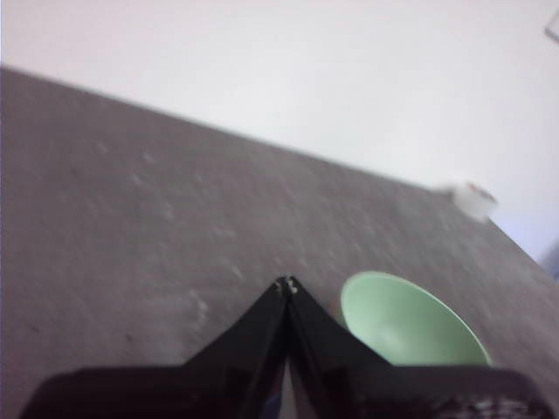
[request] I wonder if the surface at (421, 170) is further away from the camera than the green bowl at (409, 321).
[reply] Yes.
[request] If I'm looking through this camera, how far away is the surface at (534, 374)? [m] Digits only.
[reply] 0.603
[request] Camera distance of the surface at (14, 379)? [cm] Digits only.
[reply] 29.1
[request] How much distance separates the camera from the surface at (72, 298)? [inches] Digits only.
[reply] 14.4
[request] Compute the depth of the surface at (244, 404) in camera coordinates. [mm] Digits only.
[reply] 70
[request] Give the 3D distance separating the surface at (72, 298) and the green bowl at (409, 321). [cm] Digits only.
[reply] 33.9
